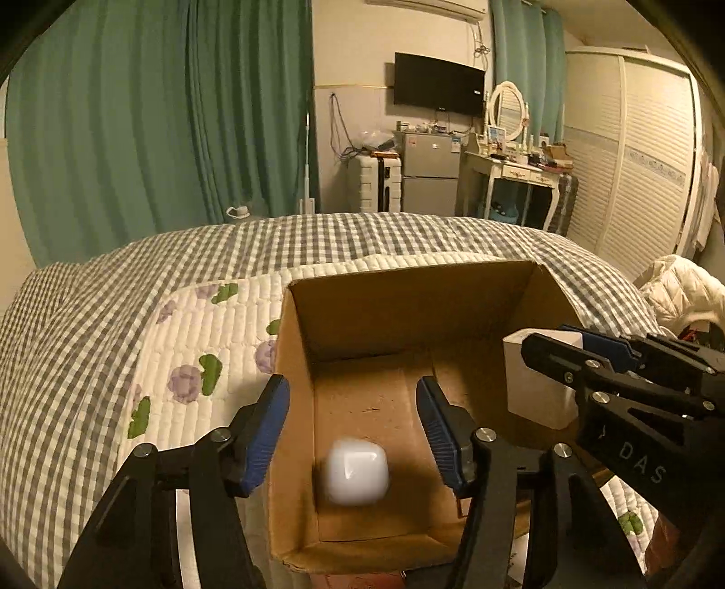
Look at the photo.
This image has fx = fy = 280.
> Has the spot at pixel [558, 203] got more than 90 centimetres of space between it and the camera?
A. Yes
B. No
A
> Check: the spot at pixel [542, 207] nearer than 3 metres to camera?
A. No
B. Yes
B
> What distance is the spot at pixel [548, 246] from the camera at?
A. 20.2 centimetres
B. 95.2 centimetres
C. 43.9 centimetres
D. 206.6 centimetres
C
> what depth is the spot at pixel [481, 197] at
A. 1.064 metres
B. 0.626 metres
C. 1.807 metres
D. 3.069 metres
C
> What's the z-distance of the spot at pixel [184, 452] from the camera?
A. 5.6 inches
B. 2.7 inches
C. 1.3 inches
B
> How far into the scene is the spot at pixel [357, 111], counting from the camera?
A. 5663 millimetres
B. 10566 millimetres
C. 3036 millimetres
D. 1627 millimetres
D
